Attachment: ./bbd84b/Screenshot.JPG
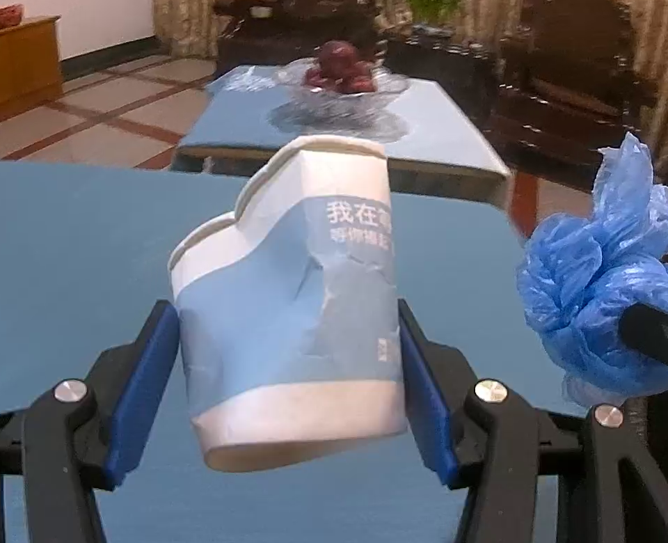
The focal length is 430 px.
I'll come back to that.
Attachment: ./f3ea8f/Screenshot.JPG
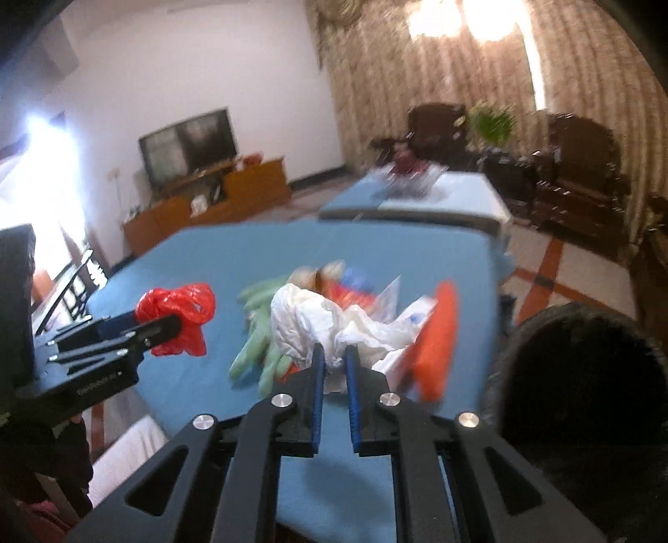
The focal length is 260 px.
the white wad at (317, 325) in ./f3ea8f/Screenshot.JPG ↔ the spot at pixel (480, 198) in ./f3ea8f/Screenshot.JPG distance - 82 cm
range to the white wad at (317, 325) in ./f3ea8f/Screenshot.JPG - 13 cm
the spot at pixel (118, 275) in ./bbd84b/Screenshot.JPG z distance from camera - 40 cm
